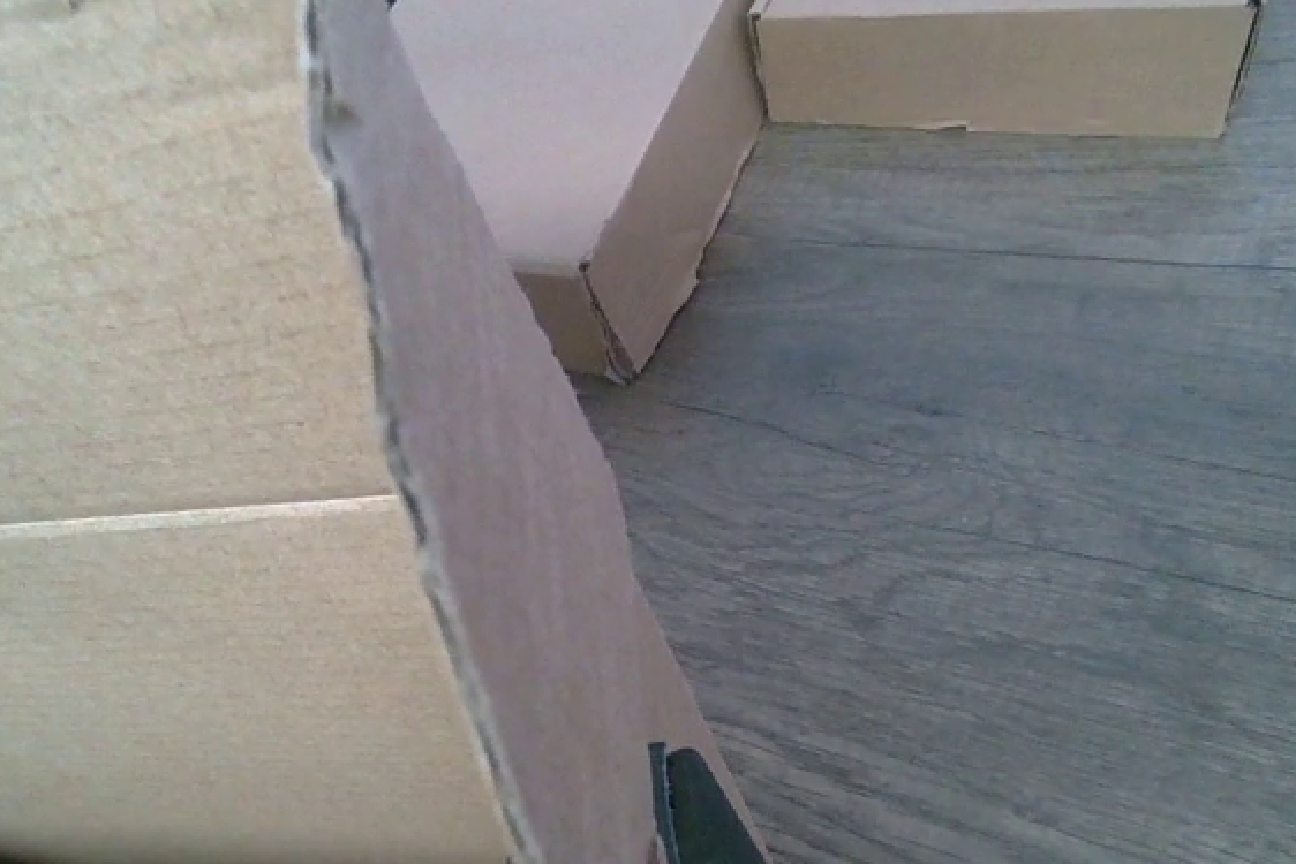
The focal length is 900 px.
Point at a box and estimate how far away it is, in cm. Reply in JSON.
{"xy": [1091, 28], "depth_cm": 32.2}
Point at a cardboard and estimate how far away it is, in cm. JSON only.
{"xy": [257, 544], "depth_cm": 11.4}
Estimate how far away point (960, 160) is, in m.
0.368
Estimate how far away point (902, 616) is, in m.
0.279
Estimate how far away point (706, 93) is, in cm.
36.8
